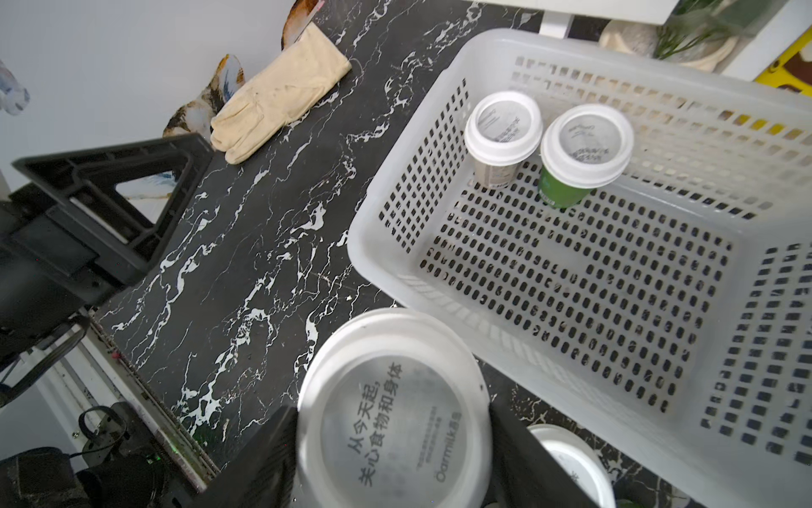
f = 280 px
[request] Calculate the gripper-frame translation, excluding approach, that aligns the gripper with the potted plant. A rough figure will do.
[reply] 26 cm to the right / 13 cm up
[request] Need the left-right offset of the basket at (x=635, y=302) wrt the fingertips. A rough figure will do.
[reply] 23 cm to the right
[request] need to line up on the yogurt cup at (x=506, y=124), how much each way
A rough figure will do.
[reply] 11 cm to the right / 7 cm up
[request] Would the basket remain out ahead of the end effector after it moves 7 cm forward?
[reply] Yes
